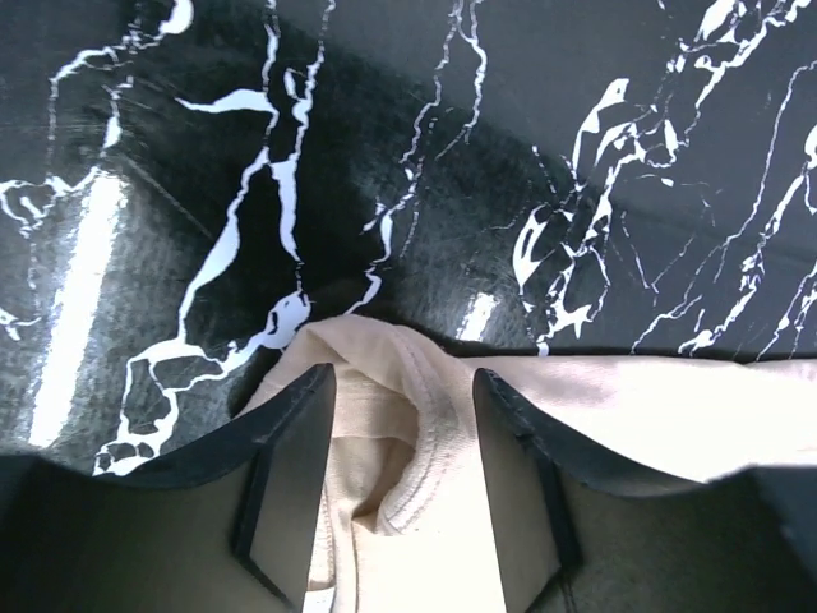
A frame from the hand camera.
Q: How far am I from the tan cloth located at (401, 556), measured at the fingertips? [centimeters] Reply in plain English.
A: Distance from the fingertips to the tan cloth located at (401, 556): 9.8 centimetres.
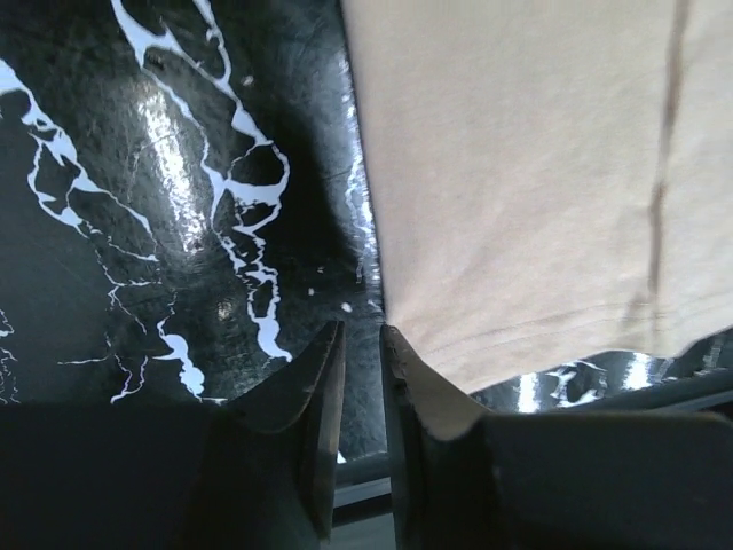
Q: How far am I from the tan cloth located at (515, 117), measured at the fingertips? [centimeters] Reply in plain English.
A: Distance from the fingertips to the tan cloth located at (515, 117): 8.8 centimetres.
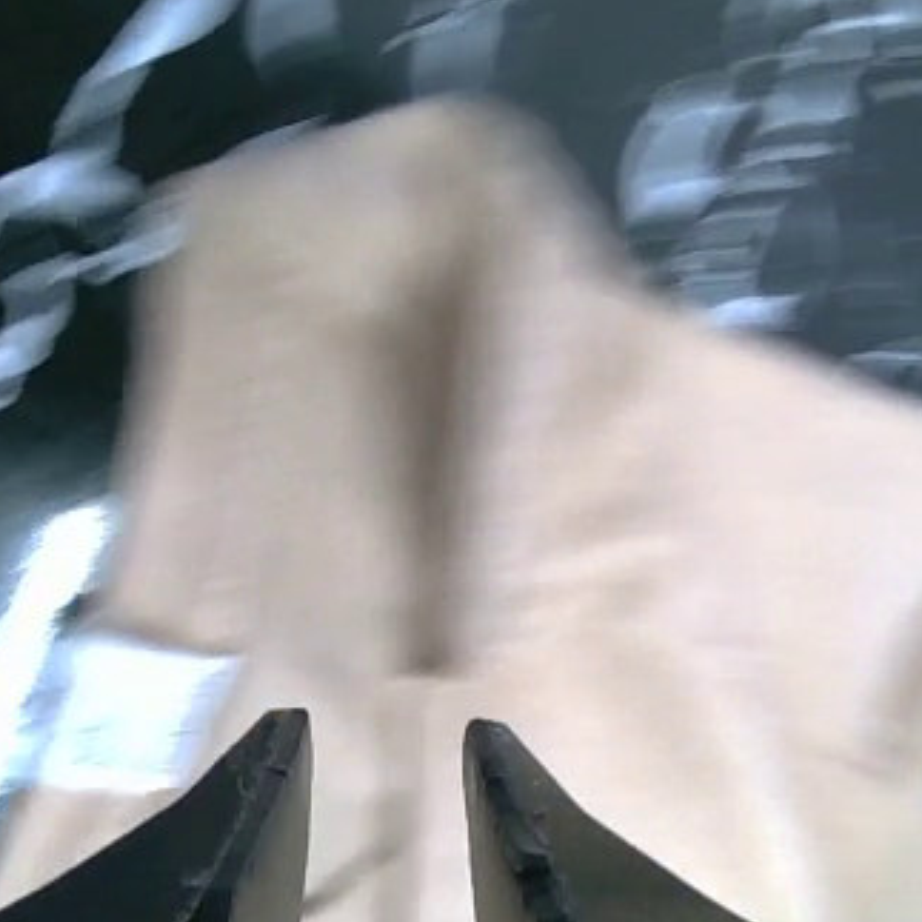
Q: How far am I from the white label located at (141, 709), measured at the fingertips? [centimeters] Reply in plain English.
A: Distance from the fingertips to the white label located at (141, 709): 8.9 centimetres.
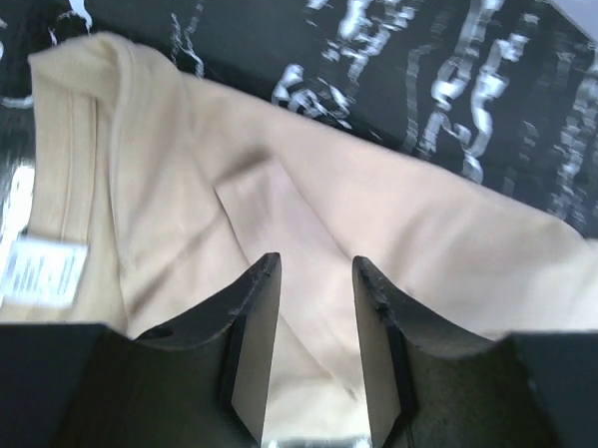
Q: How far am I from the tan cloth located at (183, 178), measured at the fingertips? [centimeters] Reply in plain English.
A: Distance from the fingertips to the tan cloth located at (183, 178): 10.1 centimetres.
